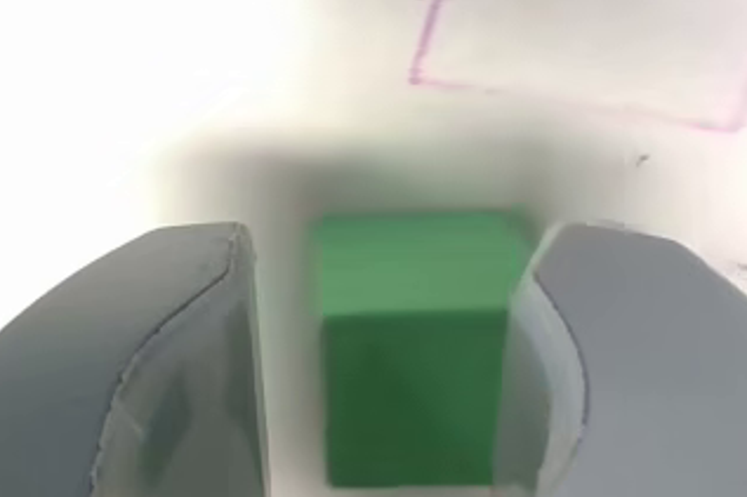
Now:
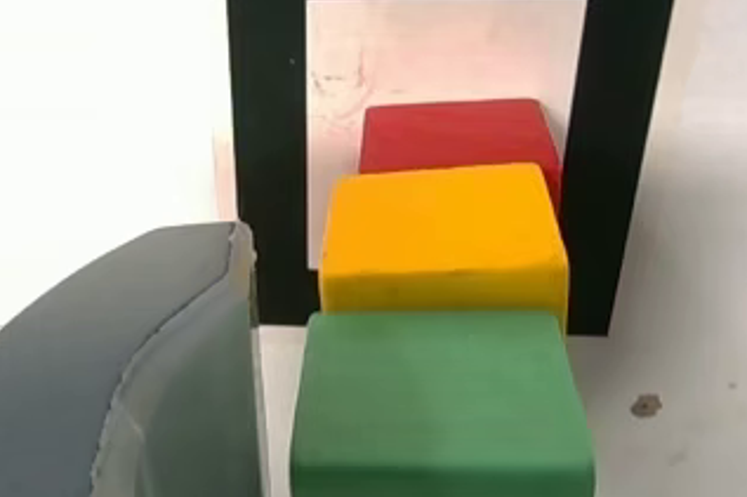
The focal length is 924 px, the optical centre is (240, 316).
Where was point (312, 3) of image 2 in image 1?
out of view
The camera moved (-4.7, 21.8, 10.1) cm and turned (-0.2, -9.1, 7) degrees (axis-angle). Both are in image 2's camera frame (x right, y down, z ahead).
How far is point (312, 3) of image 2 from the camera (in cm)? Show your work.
Match in image 1: out of view, so can't triangulate
Depth ≈ 20.7 cm
